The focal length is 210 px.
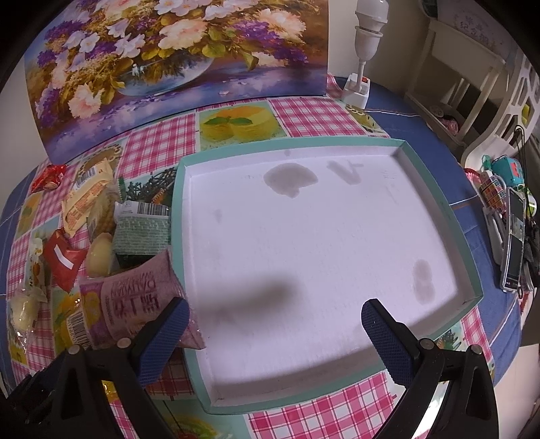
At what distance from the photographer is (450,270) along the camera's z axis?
0.574ft

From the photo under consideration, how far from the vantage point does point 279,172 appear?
21.9 centimetres

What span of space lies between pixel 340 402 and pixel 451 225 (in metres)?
0.226

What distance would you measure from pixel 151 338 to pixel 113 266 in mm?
107

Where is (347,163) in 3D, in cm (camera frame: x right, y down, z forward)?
(9.0, -9.1, 23.1)

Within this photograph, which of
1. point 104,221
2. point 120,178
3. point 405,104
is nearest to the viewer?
point 104,221

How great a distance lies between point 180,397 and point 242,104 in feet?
1.286

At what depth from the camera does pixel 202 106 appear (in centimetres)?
28.3

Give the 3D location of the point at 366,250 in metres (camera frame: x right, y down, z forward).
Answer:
(0.089, 0.012, 0.183)

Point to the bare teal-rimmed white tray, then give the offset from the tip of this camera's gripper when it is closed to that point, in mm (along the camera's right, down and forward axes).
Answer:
(179,189), offset (-88, -81, 44)

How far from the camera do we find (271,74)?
0.879 ft

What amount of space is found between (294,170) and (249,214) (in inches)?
2.95

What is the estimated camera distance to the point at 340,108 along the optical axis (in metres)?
0.297

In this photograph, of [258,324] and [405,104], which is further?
[405,104]

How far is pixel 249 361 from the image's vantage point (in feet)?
0.460

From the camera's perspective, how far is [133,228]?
0.474ft

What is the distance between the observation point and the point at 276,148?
213 millimetres
